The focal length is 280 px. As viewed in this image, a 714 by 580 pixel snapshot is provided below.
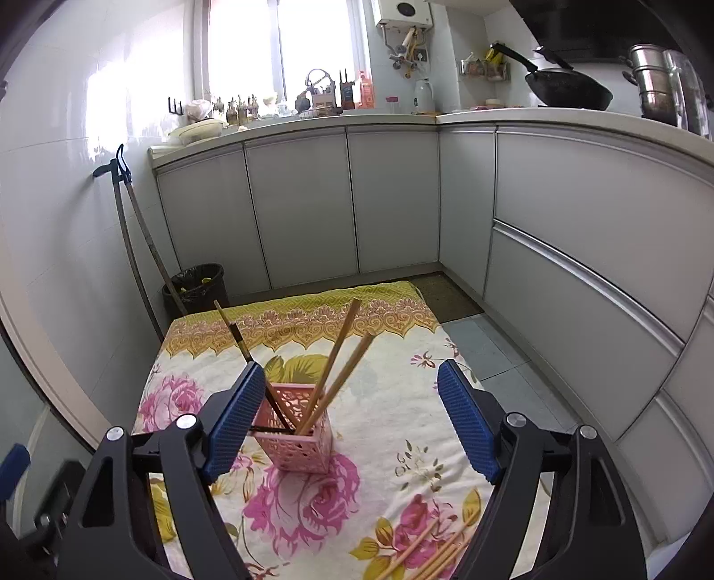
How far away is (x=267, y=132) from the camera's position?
868mm

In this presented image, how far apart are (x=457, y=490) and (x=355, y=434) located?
0.159m

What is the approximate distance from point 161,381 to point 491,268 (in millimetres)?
1022

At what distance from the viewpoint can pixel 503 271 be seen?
2.709 feet

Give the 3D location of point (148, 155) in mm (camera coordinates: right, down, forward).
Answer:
(-813, -559, 767)

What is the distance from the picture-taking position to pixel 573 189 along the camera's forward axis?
459 mm

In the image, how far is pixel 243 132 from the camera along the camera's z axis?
84.6cm

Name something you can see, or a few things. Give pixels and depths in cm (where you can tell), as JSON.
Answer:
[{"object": "floral cloth", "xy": [379, 450], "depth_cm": 31.8}, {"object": "pink perforated square holder", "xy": [296, 440], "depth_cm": 23.9}, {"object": "black bin", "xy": [197, 285]}, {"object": "wok", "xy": [566, 91]}]

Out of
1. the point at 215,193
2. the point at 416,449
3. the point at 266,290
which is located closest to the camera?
the point at 416,449

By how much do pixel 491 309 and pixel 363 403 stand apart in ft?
2.625

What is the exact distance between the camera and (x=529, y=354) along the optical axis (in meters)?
0.754

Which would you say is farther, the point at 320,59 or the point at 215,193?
the point at 320,59

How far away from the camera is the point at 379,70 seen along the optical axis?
1231 mm

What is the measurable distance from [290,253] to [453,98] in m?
1.218

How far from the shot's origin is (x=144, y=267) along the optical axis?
757 millimetres

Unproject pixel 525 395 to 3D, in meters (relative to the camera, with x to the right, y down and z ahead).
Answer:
(0.527, 0.306, 0.673)

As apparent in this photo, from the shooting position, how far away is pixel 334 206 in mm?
1081

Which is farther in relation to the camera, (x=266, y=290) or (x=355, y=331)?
(x=266, y=290)
